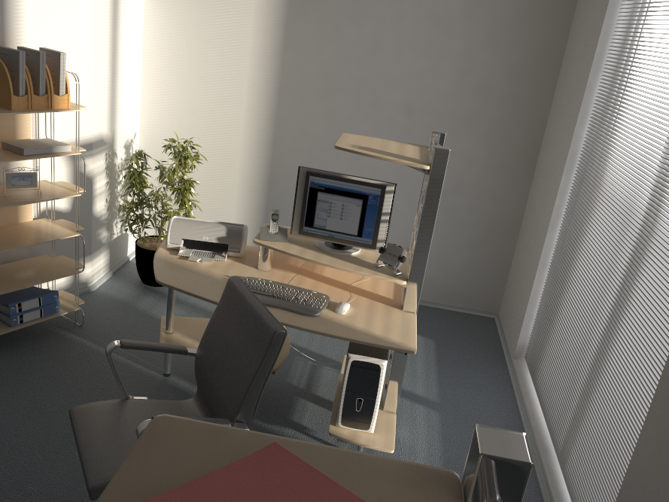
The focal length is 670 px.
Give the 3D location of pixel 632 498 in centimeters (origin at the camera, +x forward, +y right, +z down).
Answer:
(237, 105, 88)

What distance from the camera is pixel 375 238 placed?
350 centimetres

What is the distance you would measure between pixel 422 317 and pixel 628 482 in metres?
2.72

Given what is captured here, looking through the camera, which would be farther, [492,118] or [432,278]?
[432,278]

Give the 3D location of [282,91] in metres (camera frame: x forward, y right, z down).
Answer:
(4.94, -0.38, -1.18)

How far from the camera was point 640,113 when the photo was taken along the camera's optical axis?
3178mm

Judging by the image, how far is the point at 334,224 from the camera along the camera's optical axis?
352cm

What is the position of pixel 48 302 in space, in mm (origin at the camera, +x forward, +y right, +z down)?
(3990, -1728, 309)

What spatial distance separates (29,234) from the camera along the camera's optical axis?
3877 millimetres

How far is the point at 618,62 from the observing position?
12.0 ft

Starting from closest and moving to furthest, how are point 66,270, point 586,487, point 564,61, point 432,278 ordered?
point 586,487 < point 66,270 < point 564,61 < point 432,278

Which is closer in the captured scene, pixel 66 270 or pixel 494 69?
pixel 66 270

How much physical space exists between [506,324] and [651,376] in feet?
7.90

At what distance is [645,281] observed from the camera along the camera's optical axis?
2.76 m

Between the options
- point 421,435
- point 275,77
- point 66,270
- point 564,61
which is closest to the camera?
point 421,435

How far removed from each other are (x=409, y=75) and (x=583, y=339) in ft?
7.64

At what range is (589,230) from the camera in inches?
143

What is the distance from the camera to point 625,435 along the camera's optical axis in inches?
106

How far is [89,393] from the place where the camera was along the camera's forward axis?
3.55 metres

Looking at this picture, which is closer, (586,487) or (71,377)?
(586,487)

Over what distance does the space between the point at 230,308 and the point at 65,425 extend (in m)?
1.33

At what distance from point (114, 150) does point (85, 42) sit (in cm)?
85

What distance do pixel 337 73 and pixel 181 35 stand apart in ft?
3.86
